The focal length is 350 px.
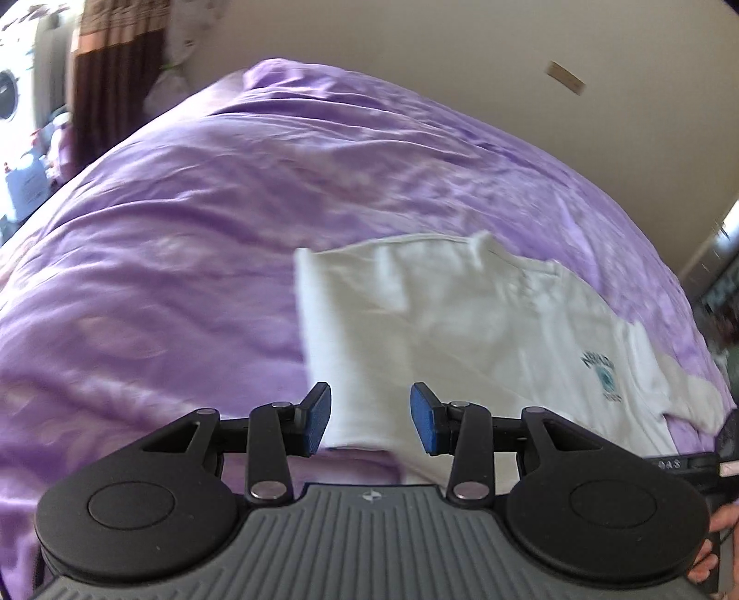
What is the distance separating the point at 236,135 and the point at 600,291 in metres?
0.671

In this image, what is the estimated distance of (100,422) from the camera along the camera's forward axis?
15.3cm

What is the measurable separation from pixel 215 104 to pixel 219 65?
1141 mm

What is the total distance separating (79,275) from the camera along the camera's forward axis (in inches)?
7.74

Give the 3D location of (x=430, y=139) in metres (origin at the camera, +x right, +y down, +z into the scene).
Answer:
(0.131, -0.369, 0.683)

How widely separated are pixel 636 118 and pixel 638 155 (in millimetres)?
270

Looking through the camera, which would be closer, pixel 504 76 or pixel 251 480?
pixel 251 480

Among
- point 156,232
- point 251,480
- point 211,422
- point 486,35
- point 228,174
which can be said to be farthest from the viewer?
point 486,35

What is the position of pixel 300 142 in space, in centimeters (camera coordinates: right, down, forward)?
(-10.0, -23.5, 44.3)

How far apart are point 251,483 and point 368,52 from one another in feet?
6.295

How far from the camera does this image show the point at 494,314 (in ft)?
1.355

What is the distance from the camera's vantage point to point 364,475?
0.214 meters

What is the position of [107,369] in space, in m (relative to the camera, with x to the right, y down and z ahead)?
(-0.168, 0.040, 0.170)

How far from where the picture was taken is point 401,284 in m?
0.384

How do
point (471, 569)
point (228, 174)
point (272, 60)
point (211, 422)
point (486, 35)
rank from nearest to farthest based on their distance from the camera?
point (471, 569) → point (211, 422) → point (228, 174) → point (272, 60) → point (486, 35)

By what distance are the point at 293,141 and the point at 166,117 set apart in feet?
1.545

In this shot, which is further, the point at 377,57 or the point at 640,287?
the point at 377,57

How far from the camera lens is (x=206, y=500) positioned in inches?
2.09

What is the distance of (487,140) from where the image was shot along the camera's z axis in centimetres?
94.3

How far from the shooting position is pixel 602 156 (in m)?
1.682

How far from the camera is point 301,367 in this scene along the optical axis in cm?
26.6

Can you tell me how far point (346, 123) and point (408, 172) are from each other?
167 mm

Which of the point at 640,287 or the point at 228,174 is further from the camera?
the point at 640,287
